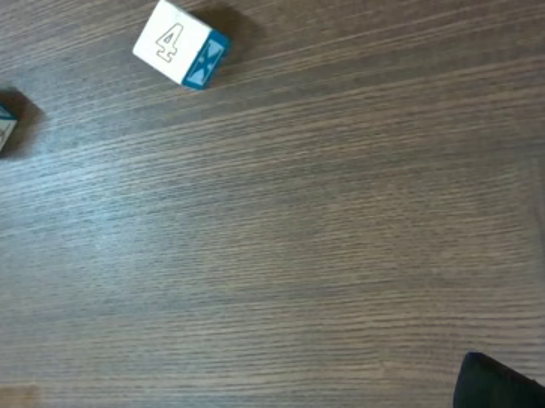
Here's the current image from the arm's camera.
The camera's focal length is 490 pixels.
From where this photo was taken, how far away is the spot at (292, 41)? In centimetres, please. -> About 24.4 centimetres.
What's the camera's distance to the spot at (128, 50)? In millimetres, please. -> About 261 millimetres.
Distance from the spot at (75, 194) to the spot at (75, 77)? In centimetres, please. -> About 6.8 centimetres.
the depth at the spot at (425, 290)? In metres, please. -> About 0.244 metres.
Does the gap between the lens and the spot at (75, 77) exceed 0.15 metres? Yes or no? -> Yes.
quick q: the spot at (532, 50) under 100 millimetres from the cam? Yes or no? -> No.
